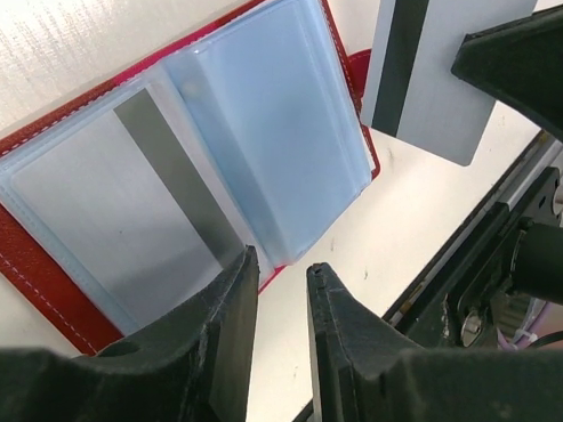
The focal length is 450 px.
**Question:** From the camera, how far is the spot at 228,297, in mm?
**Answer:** Close to 109 mm.

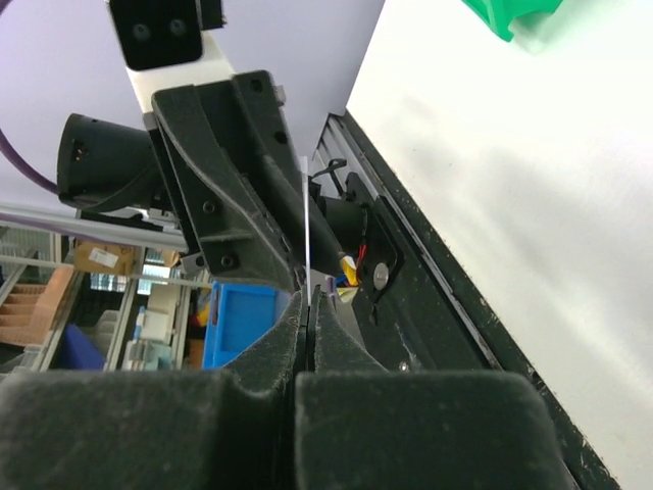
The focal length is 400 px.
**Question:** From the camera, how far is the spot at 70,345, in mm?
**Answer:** Close to 2224 mm.

